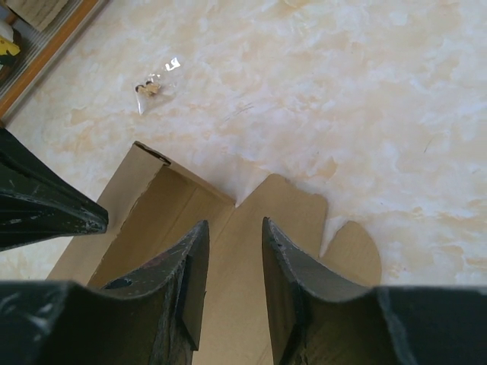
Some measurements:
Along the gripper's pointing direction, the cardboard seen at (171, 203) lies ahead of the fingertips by 9 centimetres.
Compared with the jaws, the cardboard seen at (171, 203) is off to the left.
